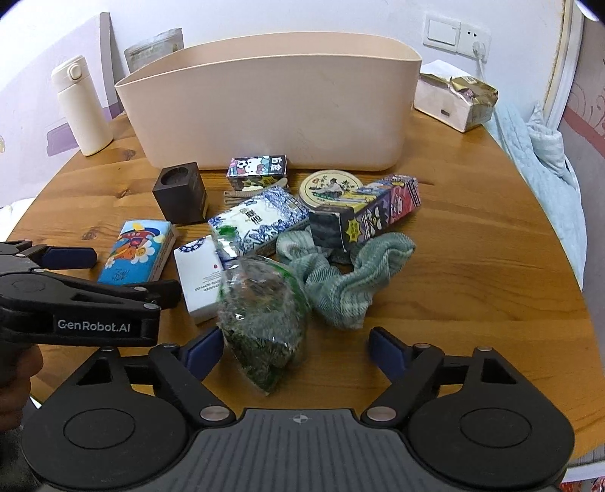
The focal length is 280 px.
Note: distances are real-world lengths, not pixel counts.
Please give distance of the spot at (226, 424) from the spot at (300, 243).
=> 135 mm.
Please give distance of the spot at (112, 109) from the spot at (522, 328).
=> 905 mm.
Please give distance of the spot at (175, 307) from the spot at (360, 284).
=> 125 mm.
